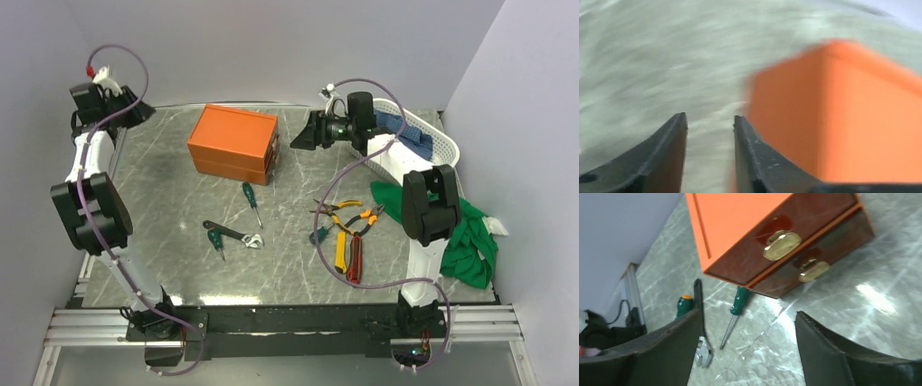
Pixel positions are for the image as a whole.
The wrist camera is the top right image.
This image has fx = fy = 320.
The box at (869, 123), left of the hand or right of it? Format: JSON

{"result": "right"}

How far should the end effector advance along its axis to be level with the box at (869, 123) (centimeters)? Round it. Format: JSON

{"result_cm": 6}

